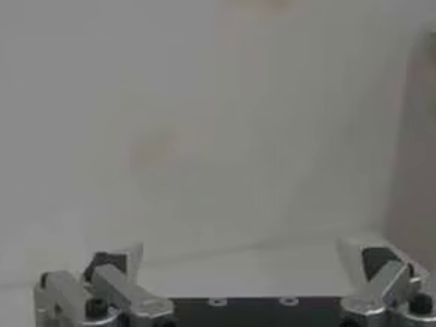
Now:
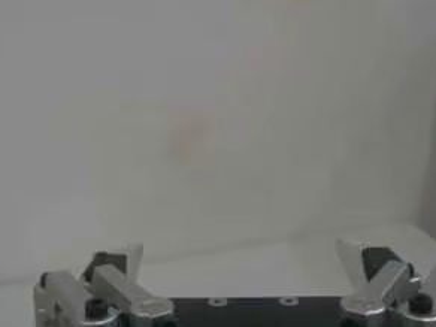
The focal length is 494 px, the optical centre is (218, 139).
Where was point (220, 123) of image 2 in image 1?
[186, 132]
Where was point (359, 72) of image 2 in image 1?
[325, 83]
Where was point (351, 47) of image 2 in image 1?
[317, 57]
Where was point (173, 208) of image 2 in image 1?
[139, 217]
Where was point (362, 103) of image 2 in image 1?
[327, 114]
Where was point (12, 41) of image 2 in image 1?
out of view
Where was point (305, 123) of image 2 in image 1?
[271, 132]
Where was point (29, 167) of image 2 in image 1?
out of view
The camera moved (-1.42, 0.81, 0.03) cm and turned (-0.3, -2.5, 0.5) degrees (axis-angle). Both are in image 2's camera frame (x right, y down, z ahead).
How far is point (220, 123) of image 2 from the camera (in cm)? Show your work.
In image 1: (186, 132)
Lens distortion: small
With the camera's turn undone = (186, 132) rotated by (0.3, 2.5, -0.5) degrees = (208, 130)
Disparity in x = 208 - 220 = -12 px
Pixels from centre = 208 - 218 = -10 px
Depth = (focal length · move right - pixels from centre · move ahead) / disparity = (494 · (-1.42) - (-10) · 0.03) / (-12) = (-701.48 - (-0.3)) / (-12) = -701.18 / (-12) = 58.4 cm
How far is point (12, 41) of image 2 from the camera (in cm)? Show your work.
In image 1: out of view, so can't triangulate
Depth ≈ 54.4 cm
